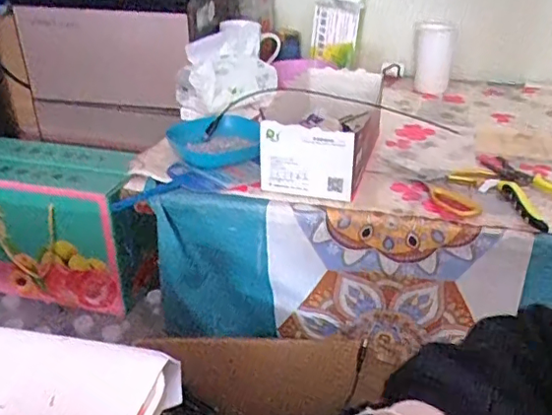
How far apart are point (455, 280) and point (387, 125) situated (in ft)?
0.93

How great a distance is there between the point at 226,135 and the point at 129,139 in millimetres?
233

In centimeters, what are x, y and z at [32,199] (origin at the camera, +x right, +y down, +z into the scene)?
(-37.4, -1.2, 89.9)

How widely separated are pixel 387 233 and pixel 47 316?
0.62m

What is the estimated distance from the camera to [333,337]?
789mm

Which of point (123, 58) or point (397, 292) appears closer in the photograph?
point (397, 292)

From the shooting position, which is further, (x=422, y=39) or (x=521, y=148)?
(x=422, y=39)

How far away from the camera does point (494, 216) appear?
669mm

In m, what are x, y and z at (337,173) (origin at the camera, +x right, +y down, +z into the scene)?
(0.075, -0.041, 0.691)

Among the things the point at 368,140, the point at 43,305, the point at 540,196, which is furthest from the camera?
the point at 43,305

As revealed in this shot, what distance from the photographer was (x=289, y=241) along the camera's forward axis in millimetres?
717

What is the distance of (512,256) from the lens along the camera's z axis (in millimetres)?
661

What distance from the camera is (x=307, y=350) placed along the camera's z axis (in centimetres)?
81.1

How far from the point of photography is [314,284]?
0.75 meters

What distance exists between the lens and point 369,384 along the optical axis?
0.80m

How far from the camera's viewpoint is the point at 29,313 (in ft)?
3.26

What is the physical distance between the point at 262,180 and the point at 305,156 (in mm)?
70

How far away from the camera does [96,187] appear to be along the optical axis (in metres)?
0.89

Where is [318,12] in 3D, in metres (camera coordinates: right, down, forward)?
(0.078, -0.358, 1.039)

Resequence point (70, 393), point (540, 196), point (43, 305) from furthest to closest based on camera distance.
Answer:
point (43, 305)
point (540, 196)
point (70, 393)

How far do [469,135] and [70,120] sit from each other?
27.20 inches

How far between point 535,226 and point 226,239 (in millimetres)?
378

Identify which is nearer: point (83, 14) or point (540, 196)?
point (540, 196)
